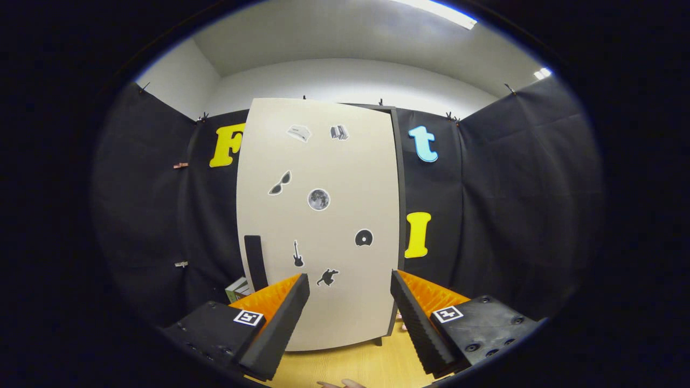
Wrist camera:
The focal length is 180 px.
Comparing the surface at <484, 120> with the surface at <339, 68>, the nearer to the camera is the surface at <484, 120>.
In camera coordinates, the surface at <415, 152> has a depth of 883 millimetres.
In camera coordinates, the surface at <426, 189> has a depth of 892 millimetres.
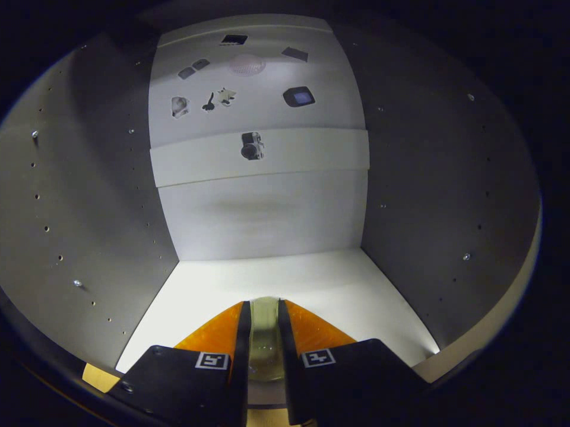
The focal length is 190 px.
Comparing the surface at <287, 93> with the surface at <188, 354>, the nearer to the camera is the surface at <188, 354>.
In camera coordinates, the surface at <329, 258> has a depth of 305 millimetres.
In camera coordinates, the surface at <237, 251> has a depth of 317 millimetres.
